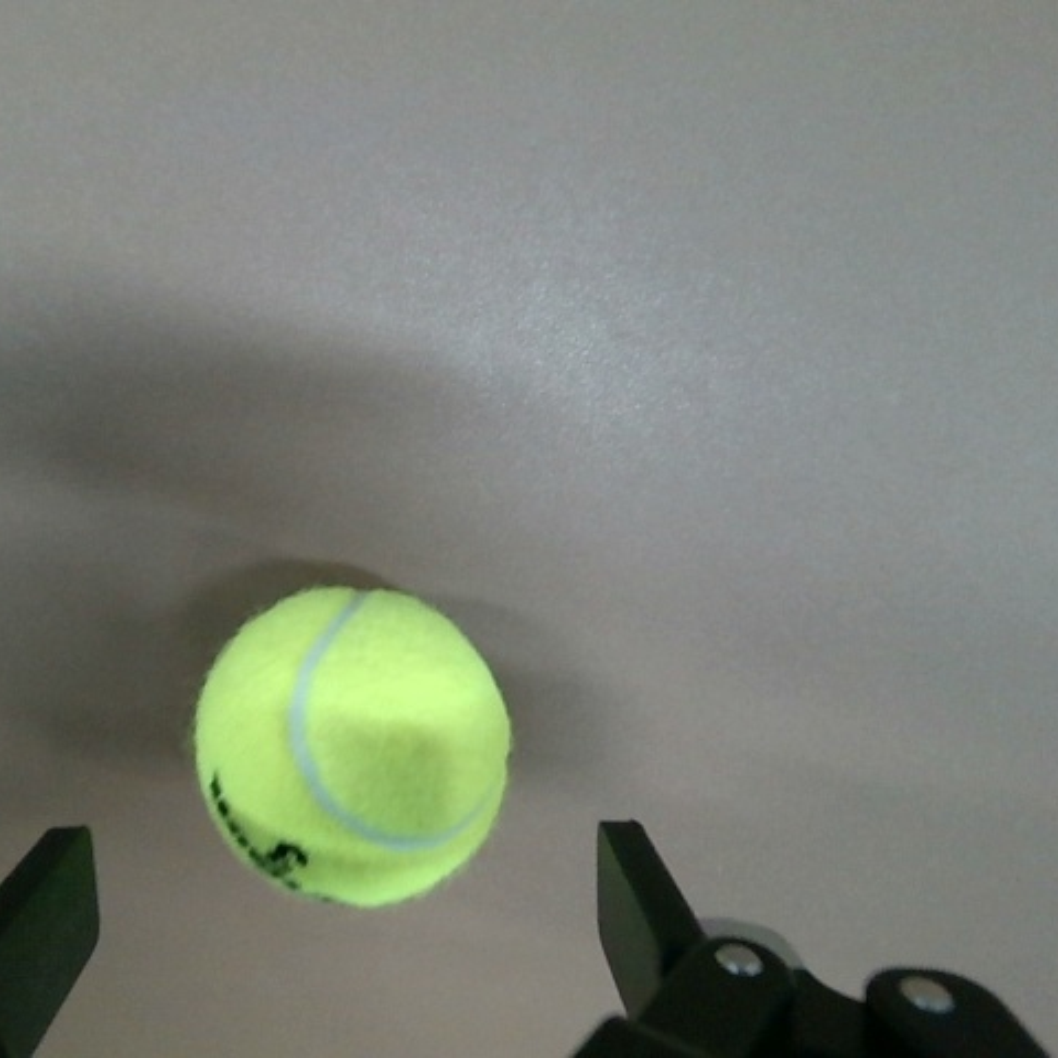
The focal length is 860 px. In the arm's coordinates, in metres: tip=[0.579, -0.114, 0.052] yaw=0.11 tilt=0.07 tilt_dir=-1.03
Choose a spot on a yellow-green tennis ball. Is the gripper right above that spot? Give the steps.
Yellow-green tennis ball: at (351, 728)
Where the gripper would land: (347, 842)
Offset right in the image ≈ 0.002 m
Offset up in the image ≈ 0.023 m
Image right, in the arm's axes = (cos(yaw), sin(yaw)) = (cos(0.11), sin(0.11)) = (0.994, 0.110)
Image up, in the arm's axes = (-sin(yaw), cos(yaw)) = (-0.110, 0.994)
Move = offset right * image right + offset up * image up = 0.002 * (0.994, 0.110) + 0.023 * (-0.110, 0.994) = (-0.001, 0.023) m
Target = tip + move = (0.579, -0.114) + (-0.001, 0.023) = (0.578, -0.091) m
Length of the move = sqrt((-0.001)^2 + 0.023^2) = 0.023 m
Lined up (within 0.02 m)? 0.023 >= 0.02, so no
